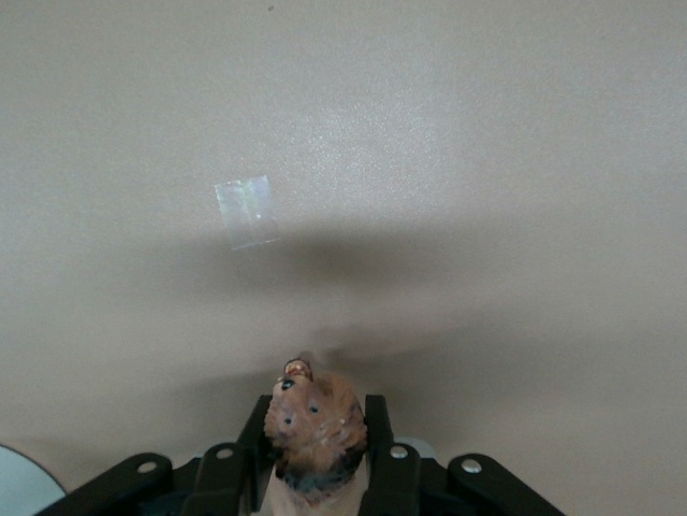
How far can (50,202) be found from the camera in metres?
0.186

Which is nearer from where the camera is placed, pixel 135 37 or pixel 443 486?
pixel 443 486

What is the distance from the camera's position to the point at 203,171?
18.5 centimetres

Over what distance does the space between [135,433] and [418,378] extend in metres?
0.141

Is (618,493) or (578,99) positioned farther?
(618,493)

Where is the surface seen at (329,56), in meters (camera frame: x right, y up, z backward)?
(-0.008, 0.089, -0.179)

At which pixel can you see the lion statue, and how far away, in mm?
(312, 436), 127 mm

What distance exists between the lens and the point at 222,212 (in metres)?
0.188

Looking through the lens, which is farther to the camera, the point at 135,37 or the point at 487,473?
the point at 135,37

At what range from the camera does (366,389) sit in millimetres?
201

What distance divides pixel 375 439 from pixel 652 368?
0.159 meters

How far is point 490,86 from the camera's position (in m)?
0.182

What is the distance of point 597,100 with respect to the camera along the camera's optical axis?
183 millimetres

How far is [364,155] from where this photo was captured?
0.185 m

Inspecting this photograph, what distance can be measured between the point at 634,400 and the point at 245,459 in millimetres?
193

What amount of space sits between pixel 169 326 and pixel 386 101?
14.3cm

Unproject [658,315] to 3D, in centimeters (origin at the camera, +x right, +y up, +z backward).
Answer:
(15.0, -2.5, -19.8)

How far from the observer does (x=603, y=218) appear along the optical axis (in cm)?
19.1
